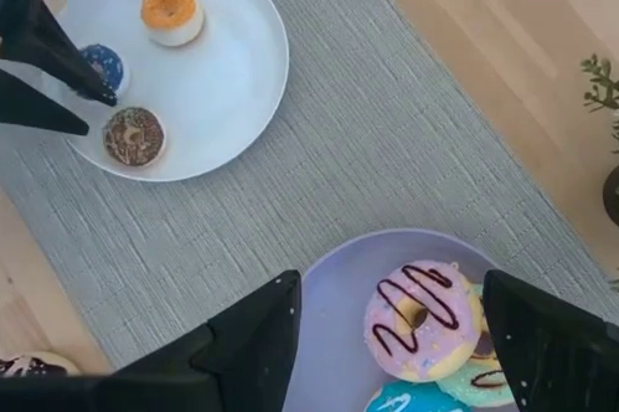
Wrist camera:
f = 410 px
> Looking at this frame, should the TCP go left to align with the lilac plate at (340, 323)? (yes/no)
yes
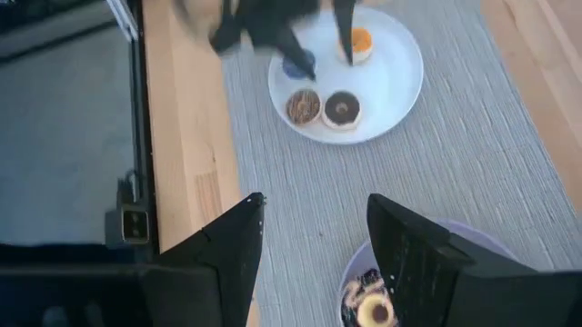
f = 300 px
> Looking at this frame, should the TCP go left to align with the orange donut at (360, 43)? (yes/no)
no
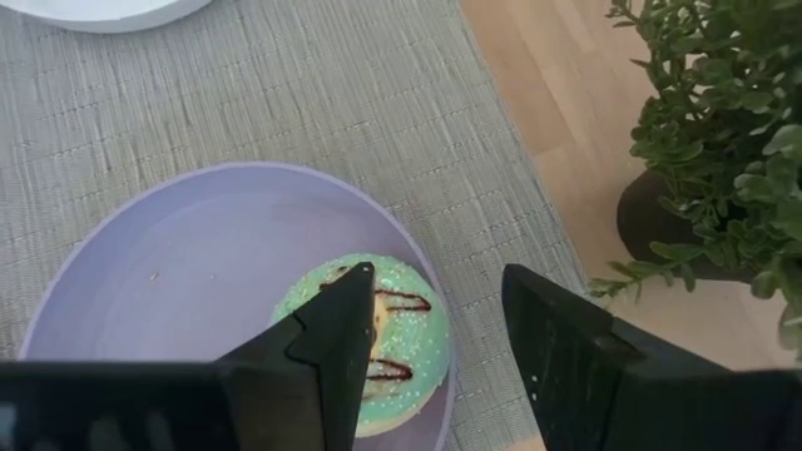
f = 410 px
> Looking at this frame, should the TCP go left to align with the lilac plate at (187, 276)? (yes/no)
yes
